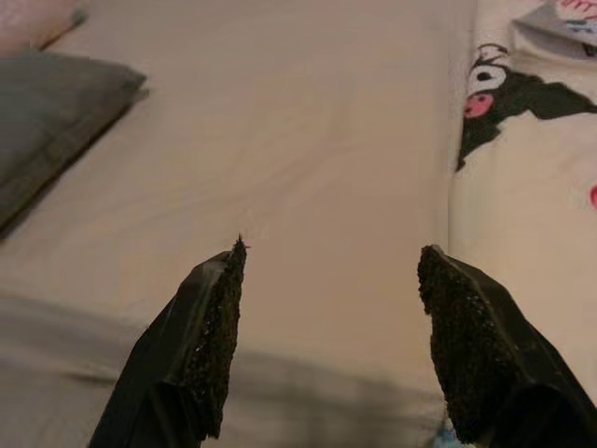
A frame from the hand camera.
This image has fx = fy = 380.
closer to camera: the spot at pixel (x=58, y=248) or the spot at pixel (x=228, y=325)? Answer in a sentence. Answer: Of the spot at pixel (x=58, y=248) and the spot at pixel (x=228, y=325), the lower depth value goes to the spot at pixel (x=228, y=325).
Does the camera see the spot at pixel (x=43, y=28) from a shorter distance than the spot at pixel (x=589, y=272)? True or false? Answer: false
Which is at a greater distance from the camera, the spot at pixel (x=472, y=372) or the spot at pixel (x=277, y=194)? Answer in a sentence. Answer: Of the pair the spot at pixel (x=472, y=372) and the spot at pixel (x=277, y=194), the one farther out is the spot at pixel (x=277, y=194).
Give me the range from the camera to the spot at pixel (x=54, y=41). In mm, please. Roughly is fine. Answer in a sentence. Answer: The spot at pixel (x=54, y=41) is at a depth of 891 millimeters.
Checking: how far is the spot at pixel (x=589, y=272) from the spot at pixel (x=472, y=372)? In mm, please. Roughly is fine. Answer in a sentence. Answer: The spot at pixel (x=589, y=272) and the spot at pixel (x=472, y=372) sit about 329 millimeters from each other.
